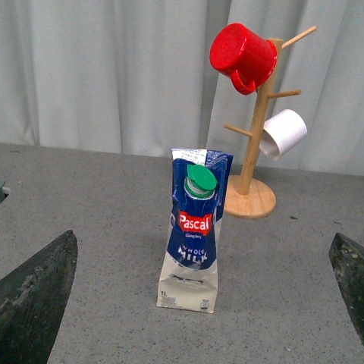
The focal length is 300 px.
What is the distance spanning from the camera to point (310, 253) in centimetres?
49.7

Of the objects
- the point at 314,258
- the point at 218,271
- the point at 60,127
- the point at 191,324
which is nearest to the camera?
the point at 191,324

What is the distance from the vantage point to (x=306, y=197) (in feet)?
2.076

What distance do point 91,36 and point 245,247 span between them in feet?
1.631

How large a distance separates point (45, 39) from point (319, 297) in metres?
0.678

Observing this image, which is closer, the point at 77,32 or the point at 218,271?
the point at 218,271

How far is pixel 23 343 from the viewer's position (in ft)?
0.229

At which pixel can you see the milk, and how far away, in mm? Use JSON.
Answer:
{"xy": [192, 257], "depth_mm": 306}

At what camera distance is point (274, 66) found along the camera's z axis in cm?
43.3

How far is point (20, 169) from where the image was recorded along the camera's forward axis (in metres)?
0.647

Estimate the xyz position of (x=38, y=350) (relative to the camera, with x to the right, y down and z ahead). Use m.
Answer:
(-0.037, 0.044, 0.076)

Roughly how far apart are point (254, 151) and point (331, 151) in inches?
10.34

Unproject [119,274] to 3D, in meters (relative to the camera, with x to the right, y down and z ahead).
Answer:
(-0.090, 0.133, 0.430)

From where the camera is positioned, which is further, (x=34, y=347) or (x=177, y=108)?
(x=177, y=108)

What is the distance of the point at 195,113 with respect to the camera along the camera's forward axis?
0.663m

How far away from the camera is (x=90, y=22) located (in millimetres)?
583

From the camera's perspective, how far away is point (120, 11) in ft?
1.924

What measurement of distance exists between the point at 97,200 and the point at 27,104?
324 mm
